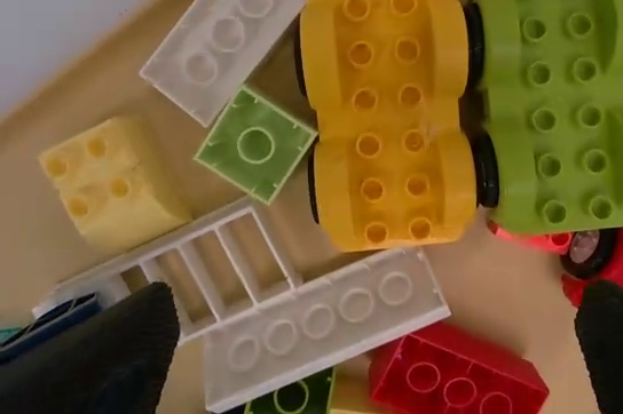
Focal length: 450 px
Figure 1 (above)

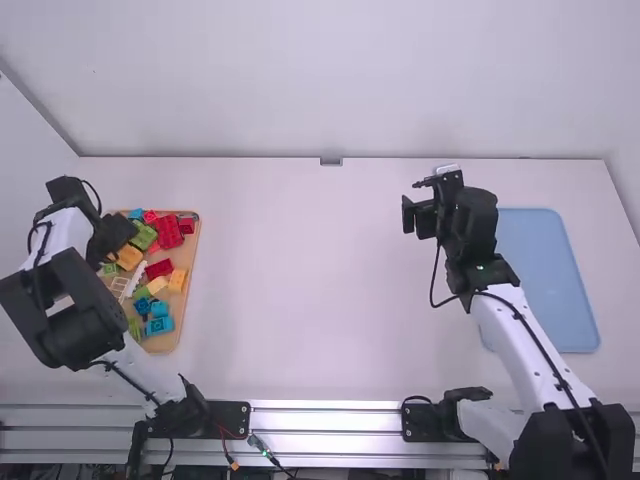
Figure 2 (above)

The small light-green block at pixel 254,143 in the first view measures 1.3 inches across.
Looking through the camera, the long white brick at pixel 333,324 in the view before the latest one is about 6.8 inches away.
